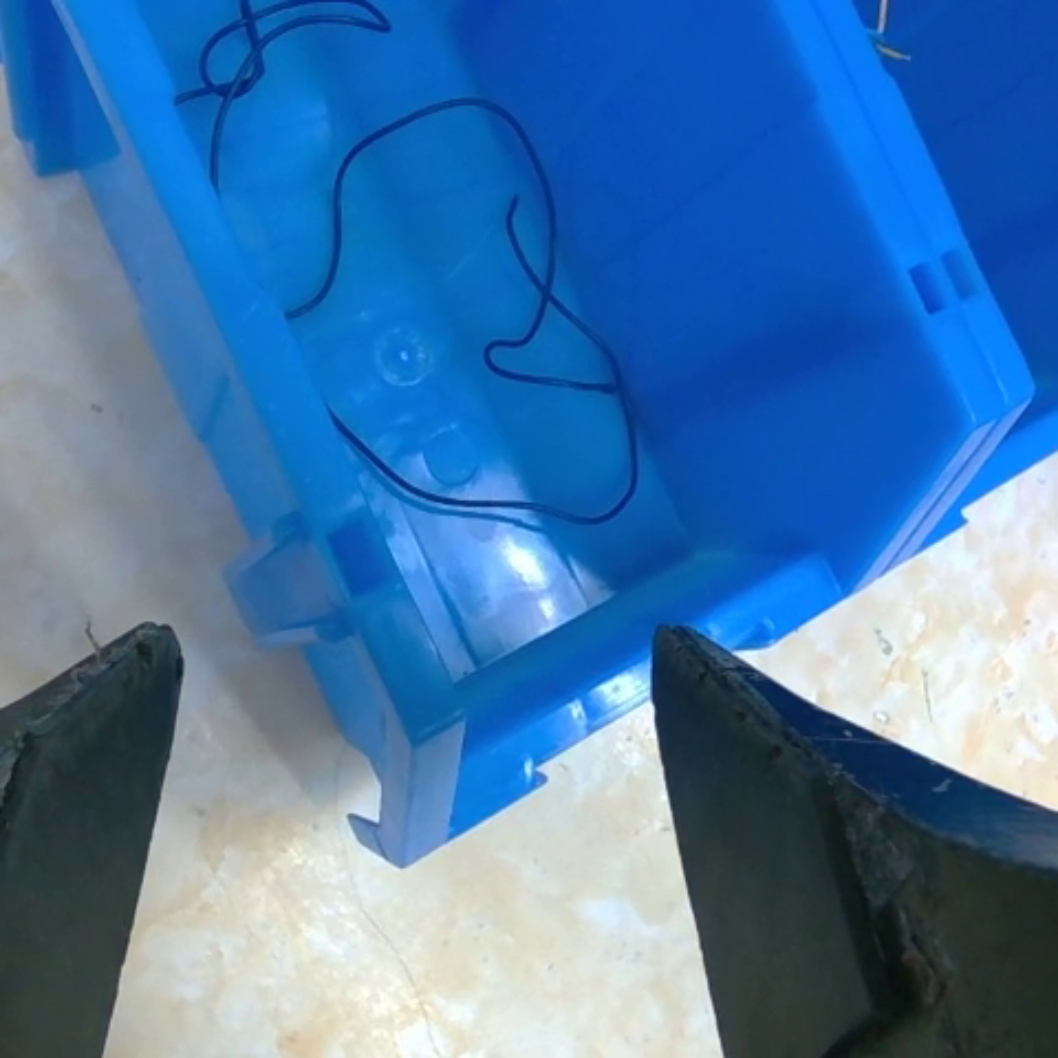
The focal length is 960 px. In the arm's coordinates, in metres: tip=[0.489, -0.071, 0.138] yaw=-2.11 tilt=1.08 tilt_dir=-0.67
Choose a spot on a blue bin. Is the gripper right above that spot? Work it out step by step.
Blue bin: at (770, 274)
Where the gripper would land: (400, 655)
Offset right in the picture: about 0.099 m
Offset up in the picture: about 0.095 m
Picture right, in the arm's axes = (cos(yaw), sin(yaw)) = (cos(-2.11), sin(-2.11)) = (-0.513, -0.858)
Picture up, in the arm's axes = (-sin(yaw), cos(yaw)) = (0.858, -0.513)
Move = offset right * picture right + offset up * picture up = 0.099 * (-0.513, -0.858) + 0.095 * (0.858, -0.513) = (0.031, -0.134) m
Target = tip + move = (0.489, -0.071) + (0.031, -0.134) = (0.520, -0.205) m
Length of the move = sqrt(0.031^2 + (-0.134)^2) = 0.138 m
Lined up (within 0.02 m)? 0.138 >= 0.02, so no
